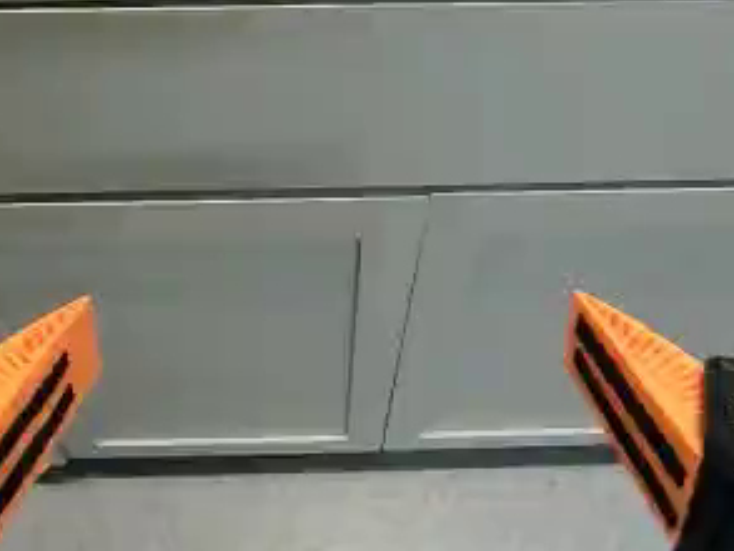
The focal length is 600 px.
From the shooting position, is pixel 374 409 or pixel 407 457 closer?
pixel 374 409

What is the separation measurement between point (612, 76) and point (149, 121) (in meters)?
0.295

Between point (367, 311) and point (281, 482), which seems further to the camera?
point (281, 482)

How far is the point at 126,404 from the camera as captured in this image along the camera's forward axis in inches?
31.00

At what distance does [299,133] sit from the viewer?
1.291 ft

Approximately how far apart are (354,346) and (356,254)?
18.1 centimetres

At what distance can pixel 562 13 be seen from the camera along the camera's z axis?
12.73 inches

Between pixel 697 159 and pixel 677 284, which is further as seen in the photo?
pixel 677 284

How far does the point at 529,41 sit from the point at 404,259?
249 mm

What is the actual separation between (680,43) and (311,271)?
336 millimetres

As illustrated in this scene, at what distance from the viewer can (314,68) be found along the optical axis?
345mm

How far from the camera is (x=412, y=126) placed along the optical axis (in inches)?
15.53

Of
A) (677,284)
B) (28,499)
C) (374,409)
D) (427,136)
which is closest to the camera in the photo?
(427,136)

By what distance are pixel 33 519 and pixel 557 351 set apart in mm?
773

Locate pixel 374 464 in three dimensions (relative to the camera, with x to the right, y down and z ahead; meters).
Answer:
(0.008, 0.284, 0.989)

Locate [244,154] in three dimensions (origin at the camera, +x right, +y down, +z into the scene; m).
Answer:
(-0.086, -0.085, 0.405)

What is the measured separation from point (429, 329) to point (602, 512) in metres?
0.507

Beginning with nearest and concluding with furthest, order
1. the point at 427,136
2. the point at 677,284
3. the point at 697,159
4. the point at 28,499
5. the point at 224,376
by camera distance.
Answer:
the point at 427,136 < the point at 697,159 < the point at 677,284 < the point at 224,376 < the point at 28,499

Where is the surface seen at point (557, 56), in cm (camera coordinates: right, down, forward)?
(11.3, -13.1, 34.9)

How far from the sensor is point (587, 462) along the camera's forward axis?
1.017 meters

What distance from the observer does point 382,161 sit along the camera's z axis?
0.421 meters

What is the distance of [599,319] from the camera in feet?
0.556

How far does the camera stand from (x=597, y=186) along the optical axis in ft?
1.534
